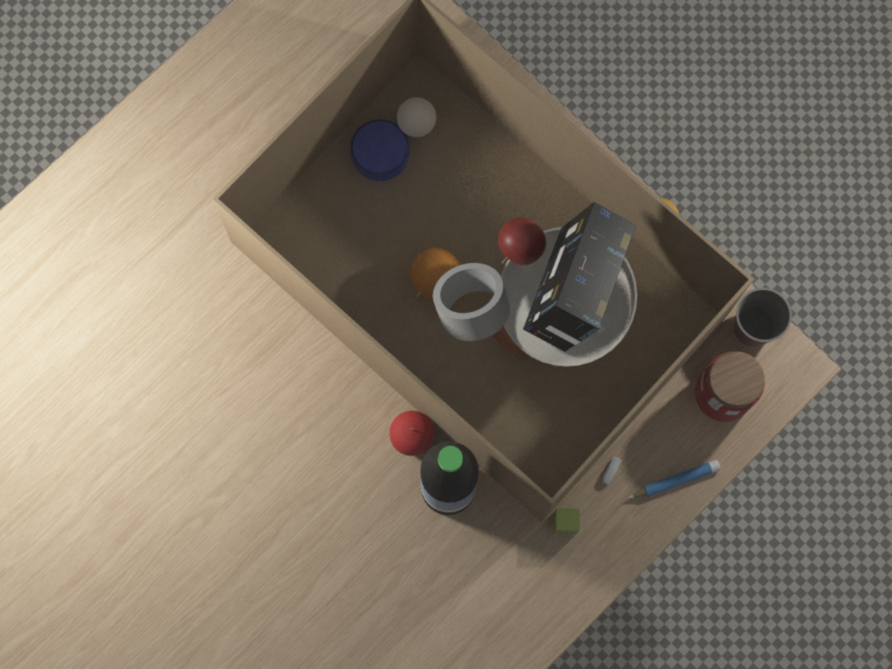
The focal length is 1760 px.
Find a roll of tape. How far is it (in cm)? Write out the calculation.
Position in the image: (463, 285)
Edge pixels: (459, 265), (483, 338)
Apparent size = sqrt((483 - 459)^2 + (338 - 265)^2) = 77 px
Actual size: about 10.6 cm
Depth = focal length * actual size / apparent size = 1760 * 10.6 / 77 = 242.3 cm
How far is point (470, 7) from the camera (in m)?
3.336
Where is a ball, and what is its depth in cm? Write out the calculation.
Position in the image: (416, 117)
Edge pixels: (416, 97), (416, 136)
Apparent size = 136 - 97 = 39 px
Actual size: about 5.5 cm
Depth = focal length * actual size / apparent size = 1760 * 5.5 / 39 = 248.2 cm
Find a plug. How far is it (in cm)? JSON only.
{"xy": [611, 470], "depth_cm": 246.7}
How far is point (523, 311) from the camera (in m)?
2.435
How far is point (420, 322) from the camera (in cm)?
252.0
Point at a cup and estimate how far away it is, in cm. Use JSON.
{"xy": [762, 317], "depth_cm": 252.4}
